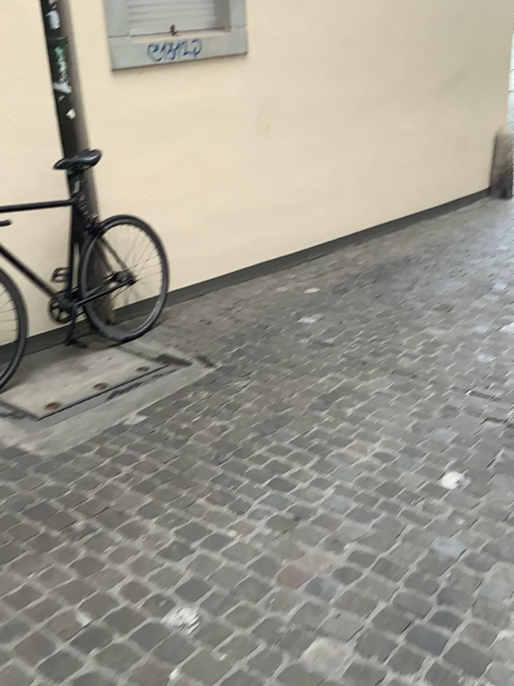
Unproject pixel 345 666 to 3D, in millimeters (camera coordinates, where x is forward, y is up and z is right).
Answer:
(2004, -826, 226)

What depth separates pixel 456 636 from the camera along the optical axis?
2.11m

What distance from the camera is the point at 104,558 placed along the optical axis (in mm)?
2472

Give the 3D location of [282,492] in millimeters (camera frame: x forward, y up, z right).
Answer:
(2832, -537, 91)

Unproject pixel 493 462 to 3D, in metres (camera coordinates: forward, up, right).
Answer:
(3.03, -0.47, 0.92)

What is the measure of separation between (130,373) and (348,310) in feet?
4.87

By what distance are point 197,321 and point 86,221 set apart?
939 millimetres

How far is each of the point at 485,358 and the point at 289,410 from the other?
1.23 meters

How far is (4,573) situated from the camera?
2.41 metres

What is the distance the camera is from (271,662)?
2.02 meters

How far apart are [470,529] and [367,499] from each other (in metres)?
0.38

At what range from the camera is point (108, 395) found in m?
3.72

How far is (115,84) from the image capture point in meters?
4.22

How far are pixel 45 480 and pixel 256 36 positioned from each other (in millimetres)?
3228

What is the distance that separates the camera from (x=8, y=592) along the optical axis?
2327 mm

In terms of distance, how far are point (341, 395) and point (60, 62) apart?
7.04ft

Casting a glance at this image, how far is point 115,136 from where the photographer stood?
170 inches

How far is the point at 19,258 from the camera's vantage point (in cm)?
402
